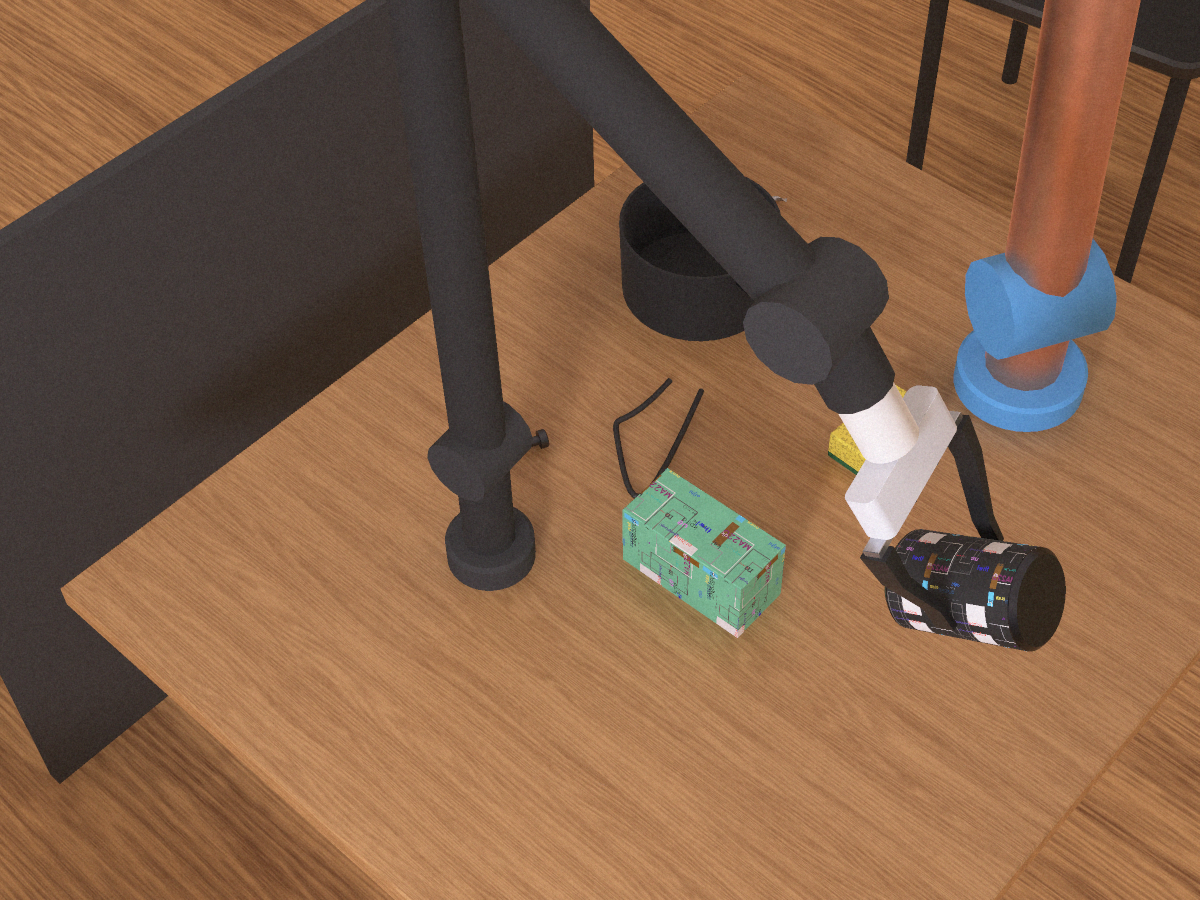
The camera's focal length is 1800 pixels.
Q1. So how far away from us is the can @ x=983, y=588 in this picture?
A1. approximately 1.25 m

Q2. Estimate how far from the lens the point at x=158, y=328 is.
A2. approximately 2.02 m

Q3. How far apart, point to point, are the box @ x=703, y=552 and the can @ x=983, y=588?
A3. approximately 0.41 m

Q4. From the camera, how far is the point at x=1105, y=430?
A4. approximately 1.81 m

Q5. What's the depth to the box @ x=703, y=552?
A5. approximately 1.63 m

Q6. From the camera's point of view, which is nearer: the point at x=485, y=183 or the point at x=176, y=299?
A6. the point at x=176, y=299

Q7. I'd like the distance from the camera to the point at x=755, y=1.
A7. approximately 3.38 m

